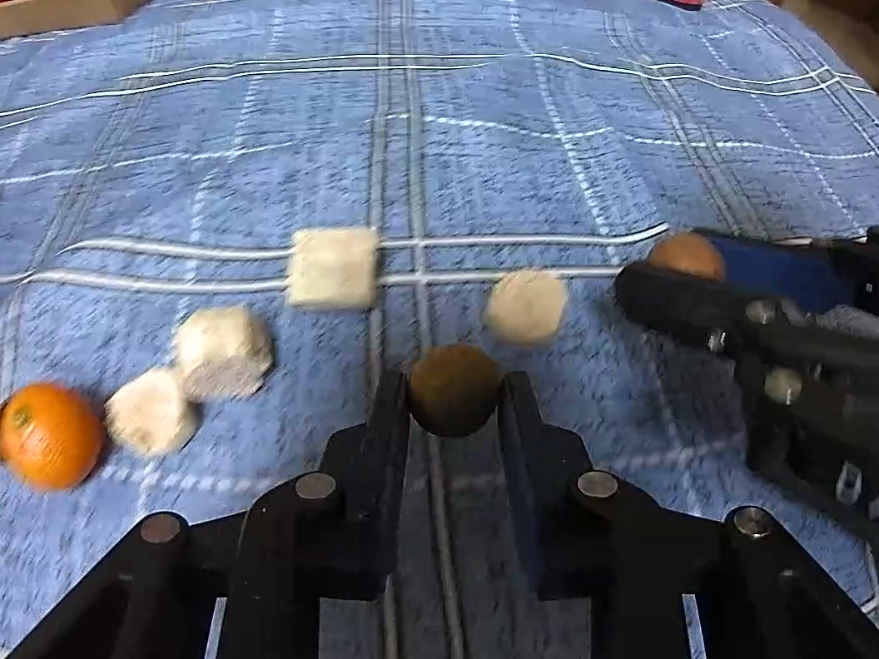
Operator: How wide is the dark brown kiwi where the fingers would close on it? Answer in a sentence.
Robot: For the dark brown kiwi, the width is 2.1 cm.
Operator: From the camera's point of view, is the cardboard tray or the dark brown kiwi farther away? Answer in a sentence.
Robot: Between the dark brown kiwi and the cardboard tray, the more distant from the lens is the cardboard tray.
